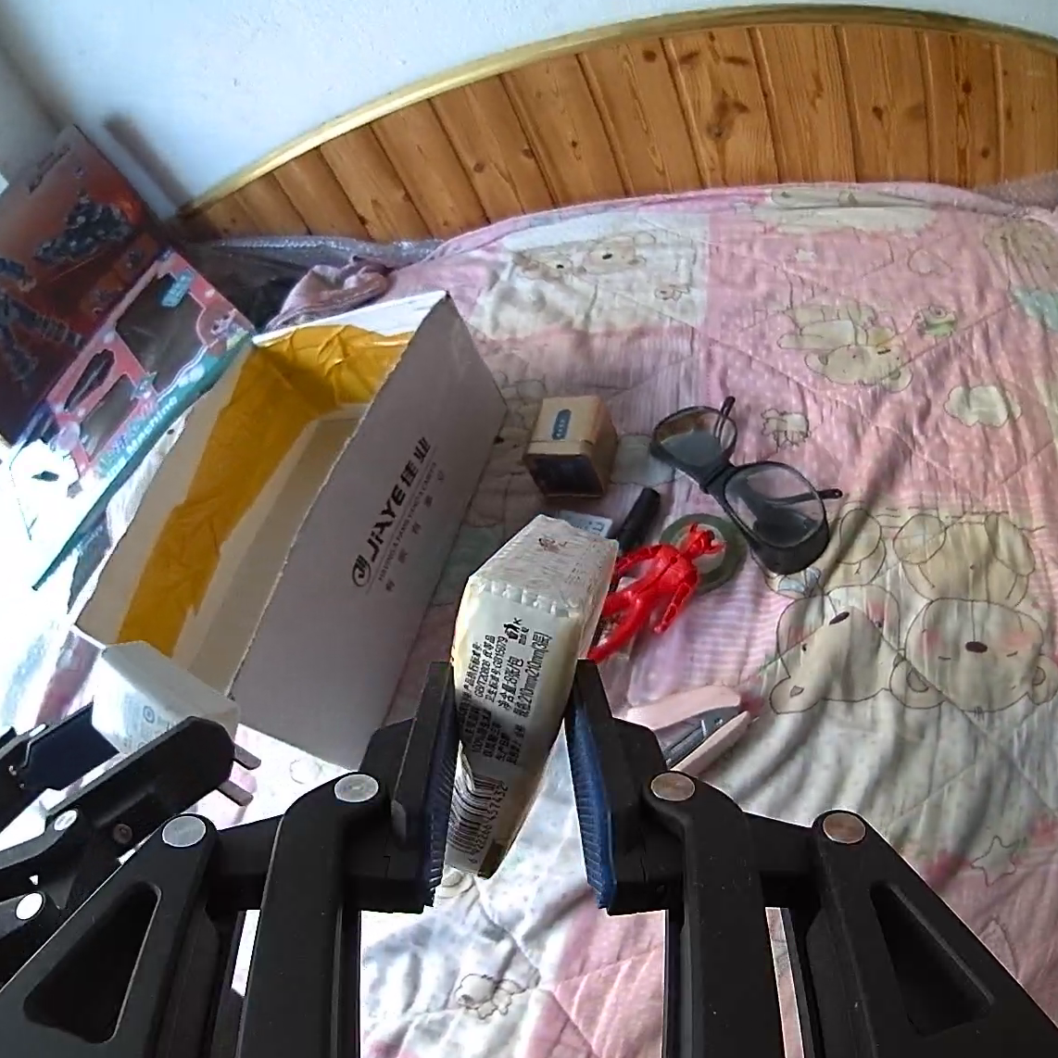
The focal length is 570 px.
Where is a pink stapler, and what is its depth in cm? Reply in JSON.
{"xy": [699, 724], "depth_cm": 25.7}
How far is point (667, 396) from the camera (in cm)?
40.6
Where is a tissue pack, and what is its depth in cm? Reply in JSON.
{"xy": [523, 649], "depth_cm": 10.2}
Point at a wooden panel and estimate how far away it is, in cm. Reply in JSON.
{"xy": [699, 112], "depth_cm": 46.2}
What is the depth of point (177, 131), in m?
0.60
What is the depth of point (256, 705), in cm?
24.9
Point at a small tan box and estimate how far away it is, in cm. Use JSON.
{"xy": [570, 446], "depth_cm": 35.2}
